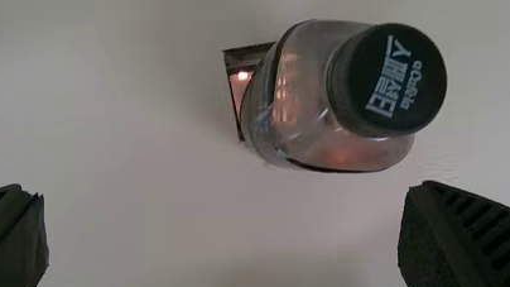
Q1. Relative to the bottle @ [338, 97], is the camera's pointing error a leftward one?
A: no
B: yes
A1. B

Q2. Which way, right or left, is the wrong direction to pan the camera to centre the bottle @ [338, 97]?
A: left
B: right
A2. A

